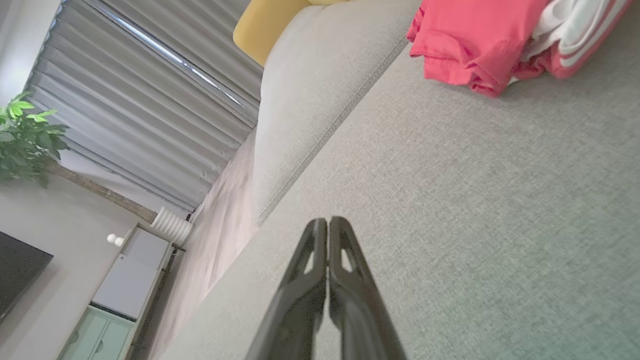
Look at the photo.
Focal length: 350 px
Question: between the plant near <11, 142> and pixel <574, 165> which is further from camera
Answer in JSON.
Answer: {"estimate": "plant near <11, 142>"}

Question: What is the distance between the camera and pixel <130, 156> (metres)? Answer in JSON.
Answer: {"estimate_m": 3.80}

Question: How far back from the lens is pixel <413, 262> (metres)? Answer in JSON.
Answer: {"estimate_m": 0.19}

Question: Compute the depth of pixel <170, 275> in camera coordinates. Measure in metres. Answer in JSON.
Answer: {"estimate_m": 3.06}

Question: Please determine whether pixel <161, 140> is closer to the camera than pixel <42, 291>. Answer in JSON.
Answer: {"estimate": false}

